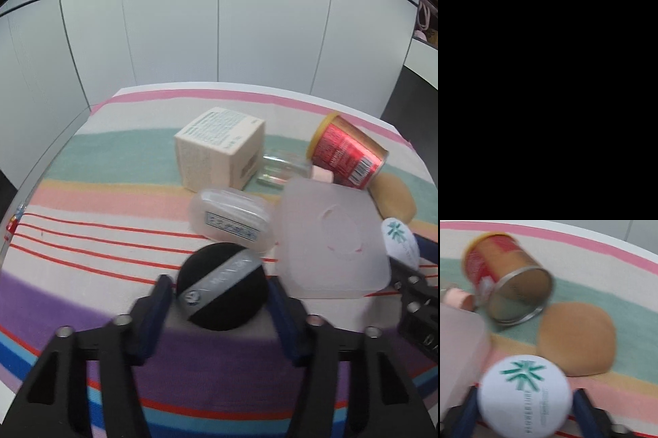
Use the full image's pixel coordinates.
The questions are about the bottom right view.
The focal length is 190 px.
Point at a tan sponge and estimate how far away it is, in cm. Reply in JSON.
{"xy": [575, 339], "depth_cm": 13.2}
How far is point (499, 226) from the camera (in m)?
0.26
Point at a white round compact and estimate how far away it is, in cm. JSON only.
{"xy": [524, 398], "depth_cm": 10.8}
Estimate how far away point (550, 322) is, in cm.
14.3
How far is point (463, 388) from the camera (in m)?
0.12
